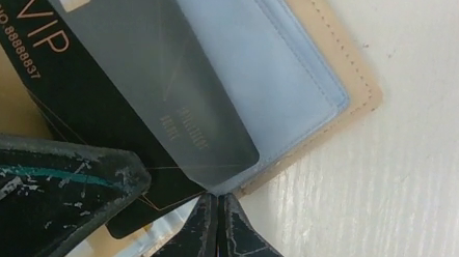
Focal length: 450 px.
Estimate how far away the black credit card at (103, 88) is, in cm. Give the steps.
True span ~ 5.3 cm
Opposite edges: (47, 119), (195, 38)
Span in the image = sqrt((195 - 47)**2 + (119 - 38)**2) = 169 px
Depth = focal length * true span / span in the image = 450 * 5.3 / 169 = 14.1 cm
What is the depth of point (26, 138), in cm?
11.9
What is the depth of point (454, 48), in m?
0.155
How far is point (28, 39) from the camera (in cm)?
13.6
